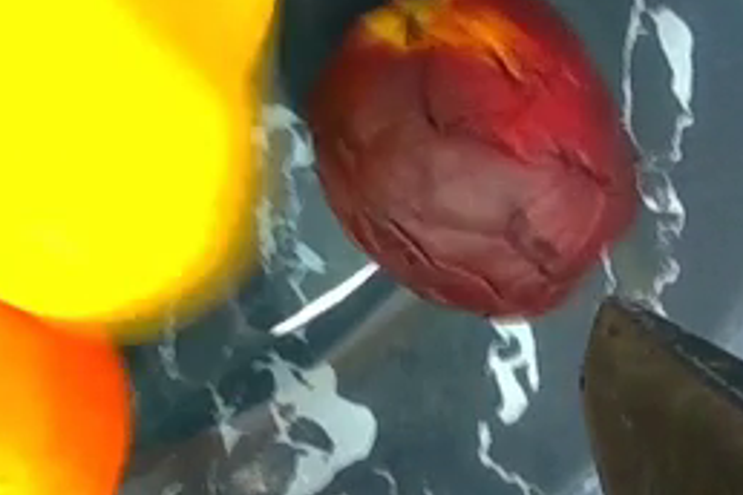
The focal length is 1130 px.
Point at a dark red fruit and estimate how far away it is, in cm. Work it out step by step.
Pixel: (470, 145)
Edges: (354, 25), (593, 263)
Apparent span = sqrt((593 - 354)^2 + (263 - 25)^2) = 337 px
Physical span ≈ 6.5 cm
Depth = focal length * physical span / apparent span = 1130 * 6.5 / 337 = 21.8 cm
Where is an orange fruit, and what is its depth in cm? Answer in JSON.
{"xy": [24, 456], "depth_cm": 21.1}
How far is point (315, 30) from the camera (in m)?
0.267
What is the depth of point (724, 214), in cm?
29.6
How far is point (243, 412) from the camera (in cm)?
29.1
